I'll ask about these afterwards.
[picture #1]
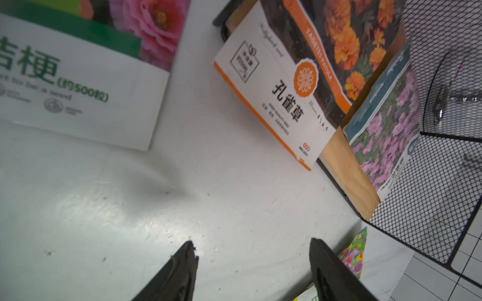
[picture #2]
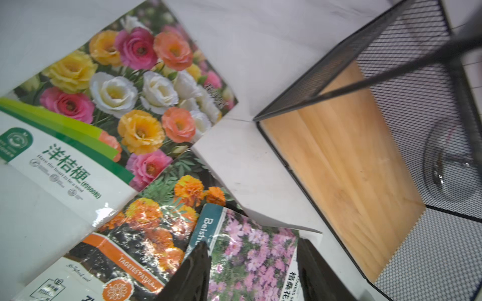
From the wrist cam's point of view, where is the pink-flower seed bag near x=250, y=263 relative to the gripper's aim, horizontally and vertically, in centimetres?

right 0.5 cm and down 8.8 cm

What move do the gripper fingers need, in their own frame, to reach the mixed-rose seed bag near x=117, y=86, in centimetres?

left 9.4 cm, up 7.1 cm and forward 6.9 cm

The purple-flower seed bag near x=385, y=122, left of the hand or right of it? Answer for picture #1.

right

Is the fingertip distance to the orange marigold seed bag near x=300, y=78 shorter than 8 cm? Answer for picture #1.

no

